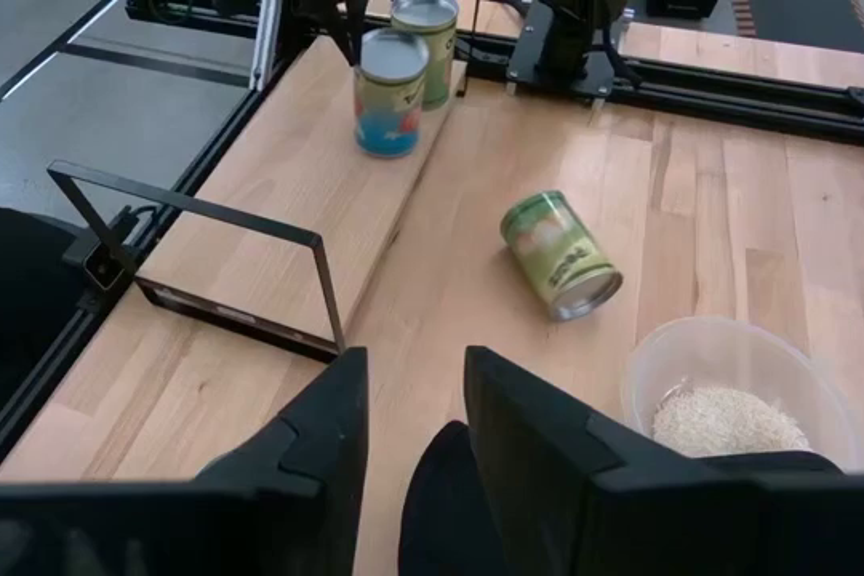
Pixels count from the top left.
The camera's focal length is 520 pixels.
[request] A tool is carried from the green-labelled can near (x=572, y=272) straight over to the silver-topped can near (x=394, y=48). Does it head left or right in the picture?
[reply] Left.
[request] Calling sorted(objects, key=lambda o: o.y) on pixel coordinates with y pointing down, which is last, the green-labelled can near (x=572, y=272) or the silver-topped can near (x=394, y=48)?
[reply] The green-labelled can.
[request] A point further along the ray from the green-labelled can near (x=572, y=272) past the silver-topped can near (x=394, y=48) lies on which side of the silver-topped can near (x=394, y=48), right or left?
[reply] Left.
